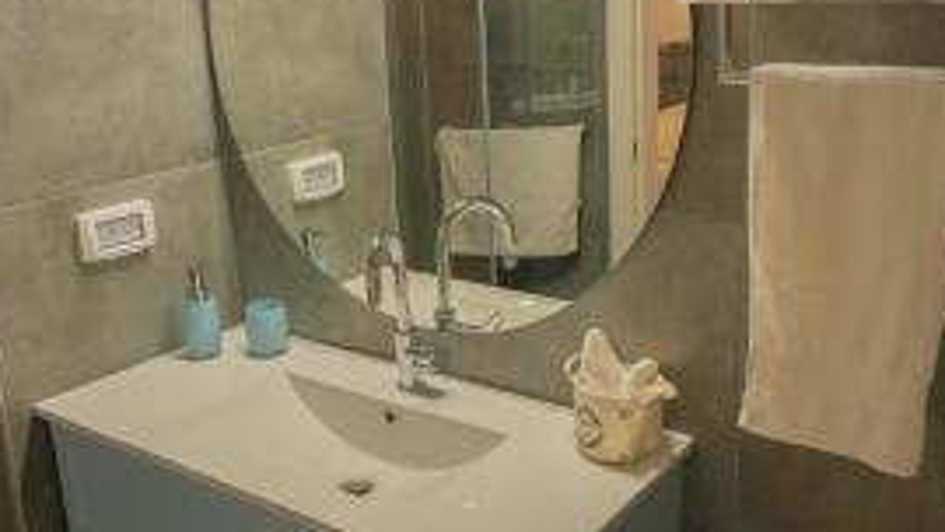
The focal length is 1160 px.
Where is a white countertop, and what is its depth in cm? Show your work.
Pixel: (414, 502)
Edges: (43, 404), (617, 516)
Size in pixels = sqrt((617 - 43)^2 + (516 - 404)^2) = 585 px
Actual size: about 76.6 cm
Distance = focal length * actual size / size in pixels = 1160 * 76.6 / 585 = 151.9 cm
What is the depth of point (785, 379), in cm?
134.1
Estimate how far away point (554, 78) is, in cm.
157.6
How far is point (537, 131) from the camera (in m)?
1.618
